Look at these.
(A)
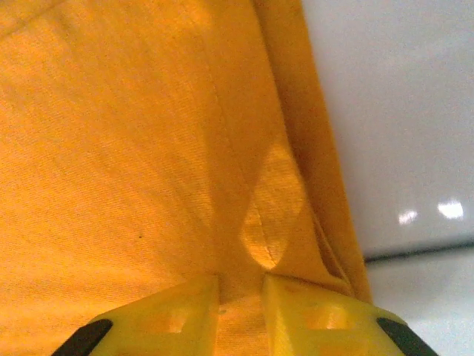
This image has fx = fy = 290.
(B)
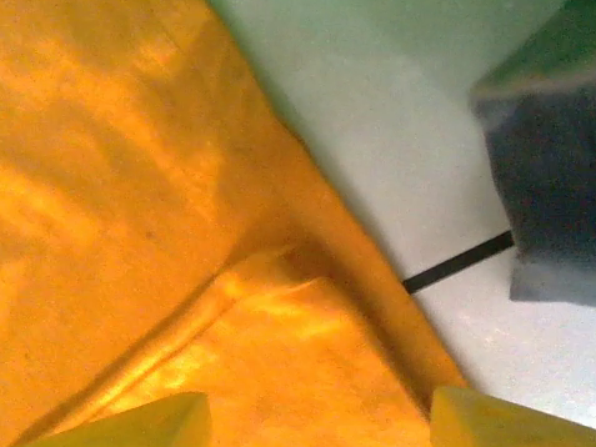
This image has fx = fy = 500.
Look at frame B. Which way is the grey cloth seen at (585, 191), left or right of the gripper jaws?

right

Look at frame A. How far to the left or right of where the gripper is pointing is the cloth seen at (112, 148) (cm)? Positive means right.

-3.9

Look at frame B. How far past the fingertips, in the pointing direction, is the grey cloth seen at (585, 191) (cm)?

2.8

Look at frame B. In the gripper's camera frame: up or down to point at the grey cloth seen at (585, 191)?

up

